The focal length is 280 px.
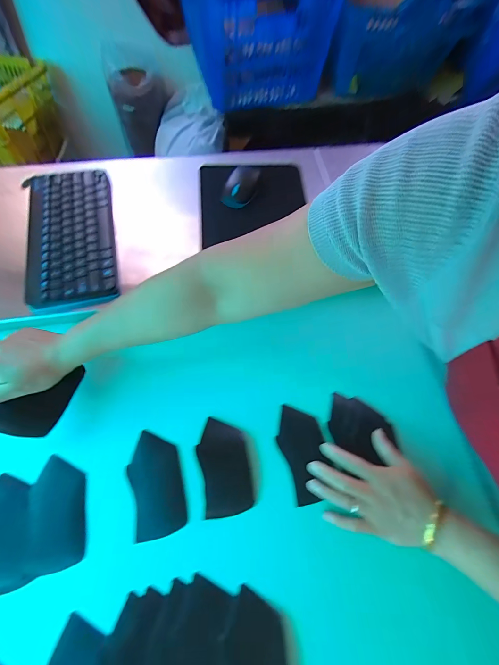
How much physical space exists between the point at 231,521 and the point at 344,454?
17.4 centimetres

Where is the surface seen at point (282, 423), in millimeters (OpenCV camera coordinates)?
(49, 137, 426)

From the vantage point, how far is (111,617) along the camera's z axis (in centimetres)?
33.0

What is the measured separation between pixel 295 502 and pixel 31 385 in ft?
1.201

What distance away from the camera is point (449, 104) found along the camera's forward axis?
3.188 feet

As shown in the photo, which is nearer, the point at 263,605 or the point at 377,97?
the point at 263,605

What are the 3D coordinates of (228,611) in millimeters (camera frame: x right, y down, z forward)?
(-25, 329, 335)

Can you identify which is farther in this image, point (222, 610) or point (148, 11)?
point (148, 11)

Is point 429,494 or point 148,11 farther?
point 148,11

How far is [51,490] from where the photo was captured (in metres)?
0.382

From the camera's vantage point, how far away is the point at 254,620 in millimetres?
334

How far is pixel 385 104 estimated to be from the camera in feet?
3.103

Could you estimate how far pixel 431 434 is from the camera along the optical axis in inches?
16.69

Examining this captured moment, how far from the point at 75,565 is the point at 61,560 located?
0.73 inches

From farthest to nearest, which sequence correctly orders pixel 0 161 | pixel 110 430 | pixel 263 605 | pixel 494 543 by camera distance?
pixel 0 161 → pixel 110 430 → pixel 263 605 → pixel 494 543

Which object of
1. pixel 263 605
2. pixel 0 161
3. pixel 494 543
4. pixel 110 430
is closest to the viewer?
pixel 494 543

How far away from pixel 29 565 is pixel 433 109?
1532mm

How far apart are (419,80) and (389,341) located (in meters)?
0.977

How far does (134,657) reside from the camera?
313 mm

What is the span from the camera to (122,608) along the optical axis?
13.09 inches

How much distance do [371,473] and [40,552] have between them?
43.2 centimetres

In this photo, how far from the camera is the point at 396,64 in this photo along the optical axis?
0.834 m

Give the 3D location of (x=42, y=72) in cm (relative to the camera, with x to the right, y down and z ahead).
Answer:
(-84.9, -106.6, 116.9)
